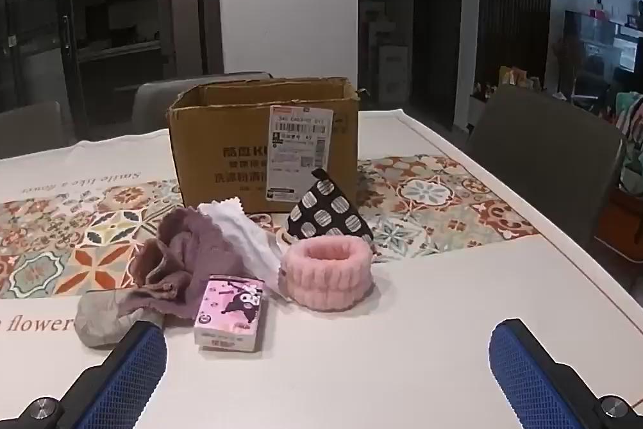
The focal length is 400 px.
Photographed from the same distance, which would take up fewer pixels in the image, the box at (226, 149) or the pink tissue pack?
the pink tissue pack
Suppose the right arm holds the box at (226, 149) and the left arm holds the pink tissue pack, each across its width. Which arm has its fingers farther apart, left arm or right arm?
right arm
